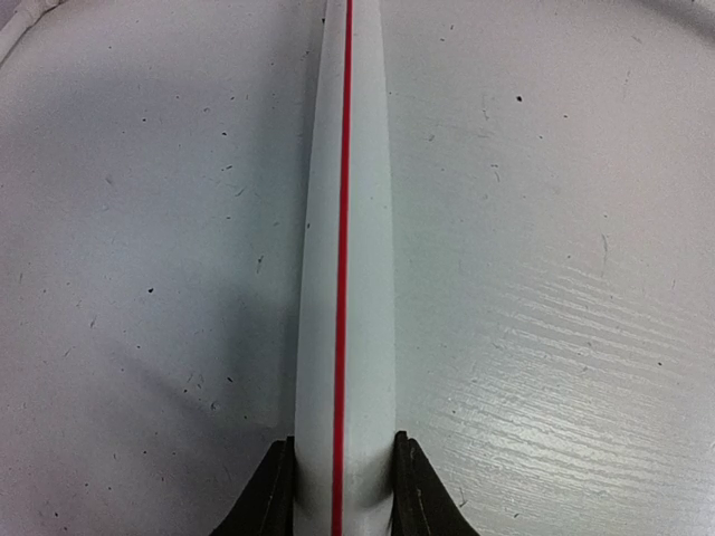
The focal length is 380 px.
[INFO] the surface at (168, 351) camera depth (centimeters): 11.4
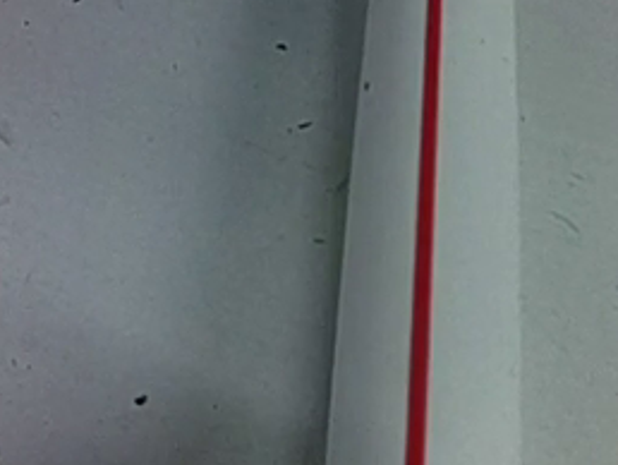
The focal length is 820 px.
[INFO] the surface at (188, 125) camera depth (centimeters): 14.2
